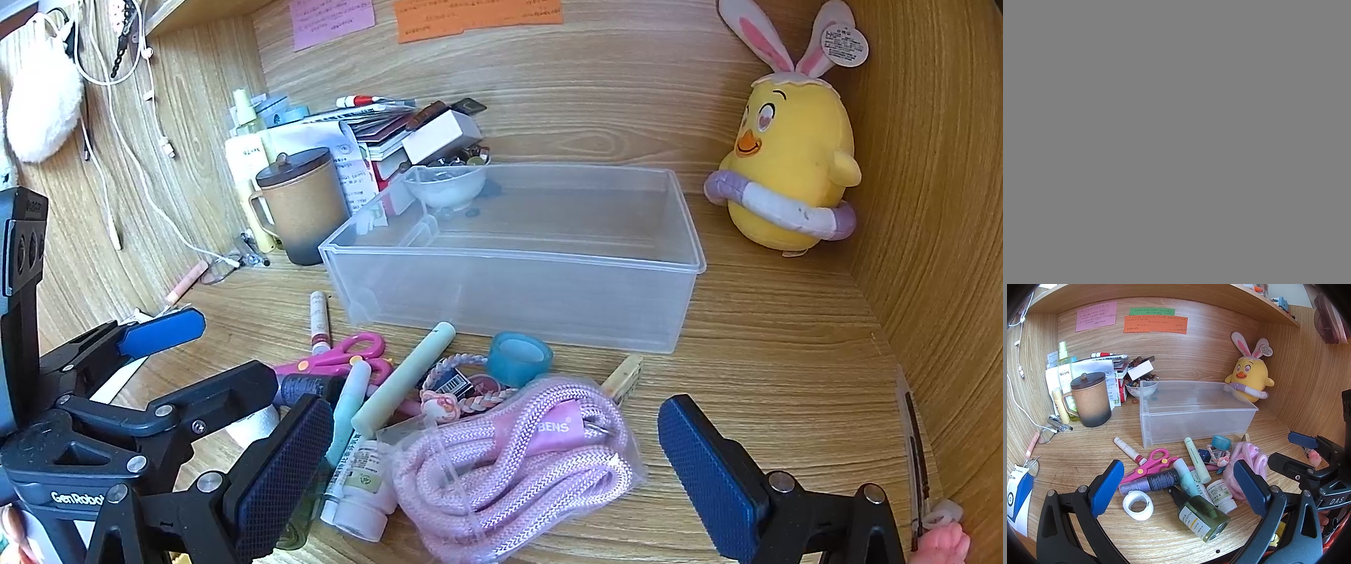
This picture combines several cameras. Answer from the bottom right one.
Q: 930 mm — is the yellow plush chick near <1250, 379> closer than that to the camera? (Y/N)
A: Y
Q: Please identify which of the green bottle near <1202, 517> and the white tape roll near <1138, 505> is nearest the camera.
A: the green bottle
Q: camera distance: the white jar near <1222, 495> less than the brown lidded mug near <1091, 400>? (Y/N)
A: Y
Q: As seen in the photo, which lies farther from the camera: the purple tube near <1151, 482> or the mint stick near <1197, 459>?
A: the mint stick
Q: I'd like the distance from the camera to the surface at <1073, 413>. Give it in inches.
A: approximately 10.1 in
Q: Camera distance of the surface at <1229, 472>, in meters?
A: approximately 0.177 m
